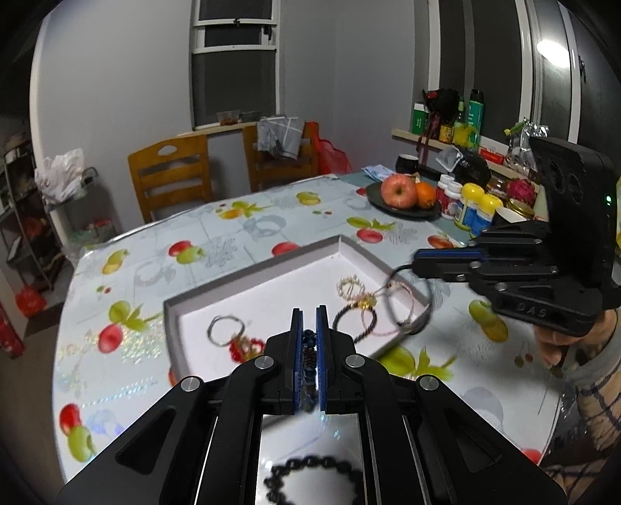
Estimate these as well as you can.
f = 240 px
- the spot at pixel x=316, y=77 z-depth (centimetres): 119.1
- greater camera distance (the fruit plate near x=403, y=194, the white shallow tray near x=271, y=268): fruit plate
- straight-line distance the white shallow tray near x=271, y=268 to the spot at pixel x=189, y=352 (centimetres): 16.7
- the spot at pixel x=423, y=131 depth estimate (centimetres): 92.2
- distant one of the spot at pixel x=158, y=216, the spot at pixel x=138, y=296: spot at pixel x=158, y=216
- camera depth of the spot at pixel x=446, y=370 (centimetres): 23.1
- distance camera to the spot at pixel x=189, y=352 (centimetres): 24.8
